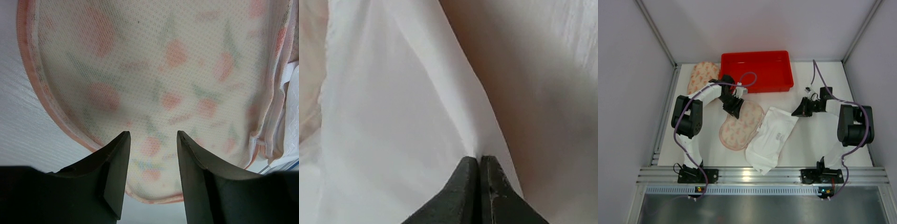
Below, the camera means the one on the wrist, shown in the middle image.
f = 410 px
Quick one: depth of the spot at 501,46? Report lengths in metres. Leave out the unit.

0.173

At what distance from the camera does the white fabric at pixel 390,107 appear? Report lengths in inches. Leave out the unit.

8.2

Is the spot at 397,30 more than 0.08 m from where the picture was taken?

Yep.

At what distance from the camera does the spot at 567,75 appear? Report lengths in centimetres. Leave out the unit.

14.9

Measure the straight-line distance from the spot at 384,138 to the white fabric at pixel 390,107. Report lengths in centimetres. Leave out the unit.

1.9

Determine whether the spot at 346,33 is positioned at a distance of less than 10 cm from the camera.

Nope.

